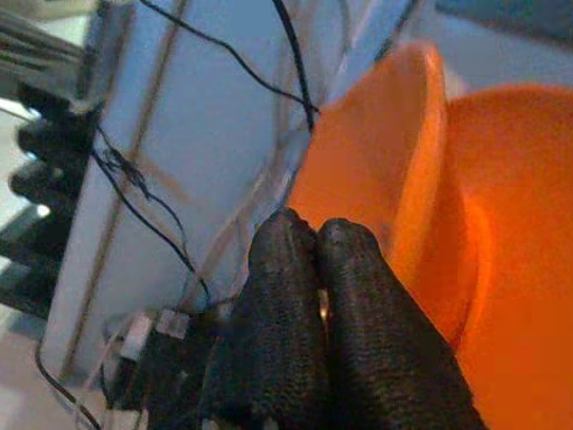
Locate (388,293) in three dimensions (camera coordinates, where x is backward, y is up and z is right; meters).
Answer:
(-0.070, -0.012, 0.015)

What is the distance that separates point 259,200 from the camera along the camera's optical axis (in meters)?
0.51

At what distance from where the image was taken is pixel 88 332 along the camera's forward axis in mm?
634

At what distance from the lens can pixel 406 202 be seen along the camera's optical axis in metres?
0.12

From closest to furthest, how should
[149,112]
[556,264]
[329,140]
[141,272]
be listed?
[556,264]
[329,140]
[149,112]
[141,272]

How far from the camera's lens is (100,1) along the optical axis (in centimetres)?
37.8

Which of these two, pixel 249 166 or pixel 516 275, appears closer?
pixel 516 275

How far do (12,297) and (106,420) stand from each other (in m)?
0.27

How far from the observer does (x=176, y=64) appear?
447 mm

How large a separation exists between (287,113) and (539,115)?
1.025 ft

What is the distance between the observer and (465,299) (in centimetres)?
17.5

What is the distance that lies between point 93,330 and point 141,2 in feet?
1.42

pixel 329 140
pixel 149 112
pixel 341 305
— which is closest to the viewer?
pixel 341 305

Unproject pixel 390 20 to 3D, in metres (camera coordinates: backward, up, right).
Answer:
(-0.424, 0.175, 0.093)

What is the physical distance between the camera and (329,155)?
26.8 cm

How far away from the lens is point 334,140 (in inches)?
10.35

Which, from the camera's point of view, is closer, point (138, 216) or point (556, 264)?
point (556, 264)

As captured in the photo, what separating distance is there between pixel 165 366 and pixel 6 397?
0.28m

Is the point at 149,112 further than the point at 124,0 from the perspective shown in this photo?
Yes

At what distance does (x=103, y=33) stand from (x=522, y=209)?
0.36 meters

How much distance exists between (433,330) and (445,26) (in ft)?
1.03

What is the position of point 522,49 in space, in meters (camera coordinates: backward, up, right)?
(-0.226, 0.079, 0.113)

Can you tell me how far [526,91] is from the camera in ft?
0.58
